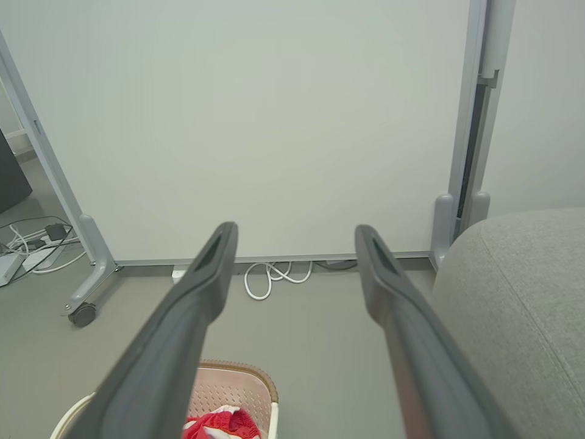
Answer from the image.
Estimate depth: the point at (267, 253). I need it in millimeters.
Depth: 848mm.

Let me know the depth of the point at (198, 221). I need it in millimeters.
Around 819mm.

Check whether the point at (468, 231) lies at a greater depth than the point at (176, 378).
yes

Depth comparison between the point at (489, 153) and the point at (442, 238): which is farther?
The point at (442, 238) sits farther back.

Can you tell how far the point at (27, 277) is from the camera (millimeters)?
About 1057mm from the camera.

Please compute the straight-line distance between the point at (468, 231) and the point at (198, 221). I need it in millimeters.
It comes to 643mm.

